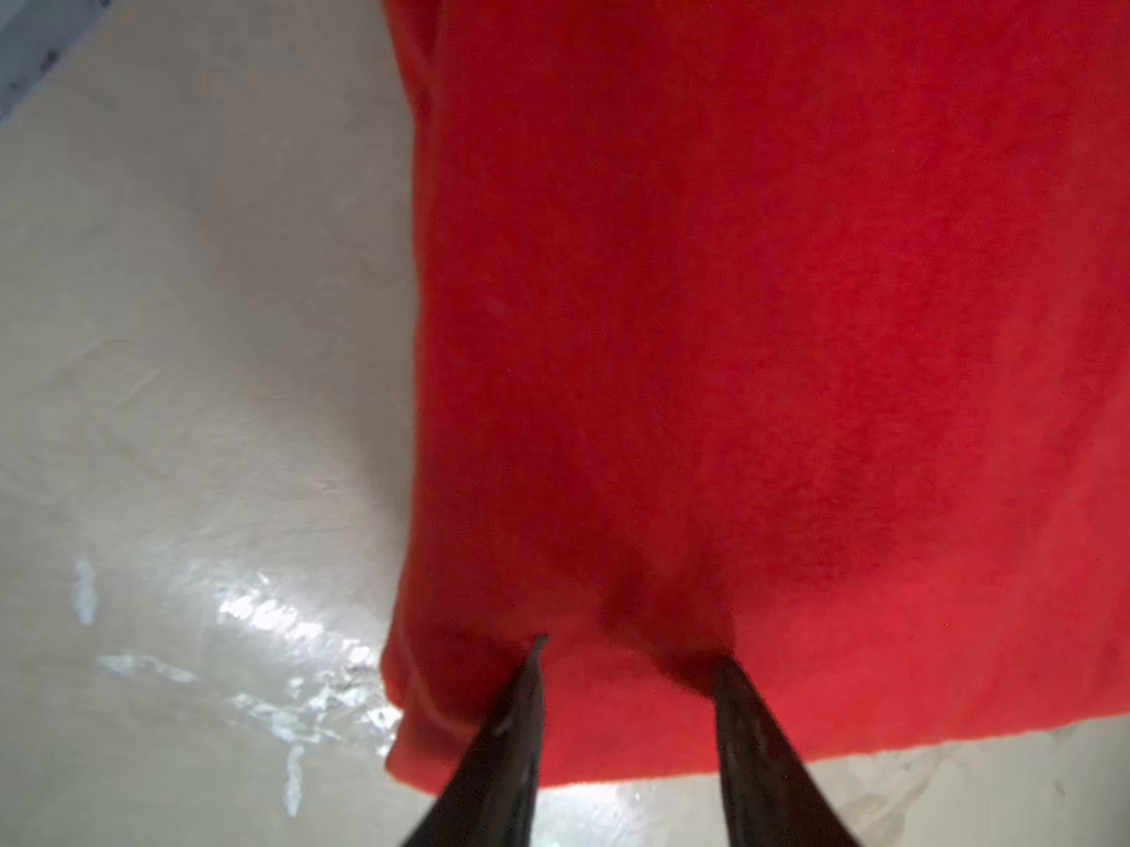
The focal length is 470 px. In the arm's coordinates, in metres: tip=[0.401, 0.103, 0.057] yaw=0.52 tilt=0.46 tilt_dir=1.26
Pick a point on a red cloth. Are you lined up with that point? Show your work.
Red cloth: at (873, 284)
Spot straight below the gripper: (612, 659)
Error right in the picture ≈ 0.044 m
Error up in the picture ≈ 0.073 m
Picture right, in the arm's axes = (cos(yaw), sin(yaw)) = (cos(0.52), sin(0.52)) = (0.868, 0.497)
Picture up, in the arm's axes = (-sin(yaw), cos(yaw)) = (-0.497, 0.868)
Move = error right × picture right + error up × picture up = 0.044 × (0.868, 0.497) + 0.073 × (-0.497, 0.868) = (0.002, 0.085) m
New position = tip + move = (0.401, 0.103) + (0.002, 0.085) = (0.403, 0.188) m
Distance to move = √(0.002² + 0.085²) = 0.085 m
Lined up (within 0.02 m)? 0.085 ≥ 0.02, so no
